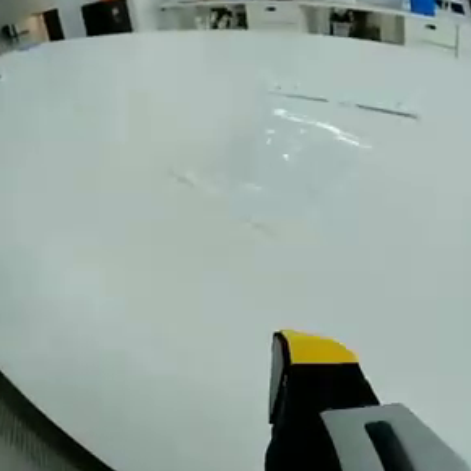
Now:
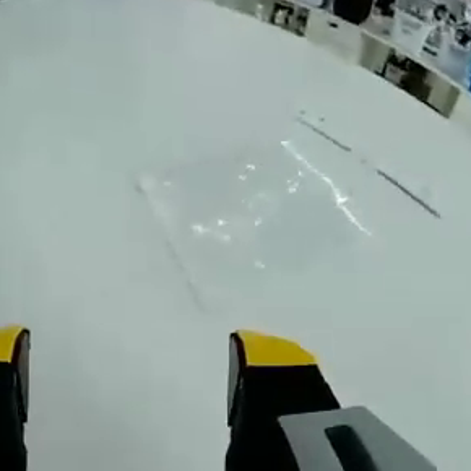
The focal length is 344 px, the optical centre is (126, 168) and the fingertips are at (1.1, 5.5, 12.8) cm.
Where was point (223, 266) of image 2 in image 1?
[273, 207]
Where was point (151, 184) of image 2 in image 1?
[191, 173]
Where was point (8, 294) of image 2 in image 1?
[119, 292]
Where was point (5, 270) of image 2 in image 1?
[110, 275]
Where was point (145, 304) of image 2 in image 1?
[232, 251]
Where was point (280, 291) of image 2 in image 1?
[324, 207]
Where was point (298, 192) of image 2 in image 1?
[306, 141]
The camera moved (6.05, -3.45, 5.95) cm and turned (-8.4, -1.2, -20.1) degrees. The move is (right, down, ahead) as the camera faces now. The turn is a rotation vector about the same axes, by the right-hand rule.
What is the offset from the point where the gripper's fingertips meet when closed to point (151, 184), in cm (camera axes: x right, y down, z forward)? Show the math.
Match in image 1: (191, 173)
Lens distortion: small
Without the rotation = (191, 173) rotated by (8.4, 1.2, 20.1) degrees = (202, 147)
Shift in x = 202 - 151 = 51 px
Pixels from centre = 202 - 126 = 76 px
Depth = (focal length * move right - pixels from centre * move ahead) / shift = (344 * 6.05 - 76 * 5.95) / 51 = (2081.2 - 452.2) / 51 = 1629 / 51 = 31.9 cm
Right of the camera = (x - centre x) * depth / focal length = (151 - 126) * 31.9 / 344 = 2.3 cm
Down from the camera = (y - centre y) * depth / focal length = (184 - 168) * 31.9 / 344 = 1.5 cm
From the fingertips = (right, down, depth) - fingertips = (2.3, 1.5, 31.9) - (1.1, 5.5, 12.8) = (1.2, -4.0, 19.1) cm
Between the fingers? no
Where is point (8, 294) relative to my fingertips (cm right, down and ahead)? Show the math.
Match in image 1: (119, 292)
Lens distortion: too large to triangulate
Depth ~ 21.3 cm
Right of the camera ~ -8.0 cm
Down from the camera ~ 8.6 cm
From the fingertips = (right, down, depth) - fingertips = (-8.0, 8.6, 21.3) - (1.1, 5.5, 12.8) = (-9.1, 3.1, 8.5) cm
Between the fingers? no
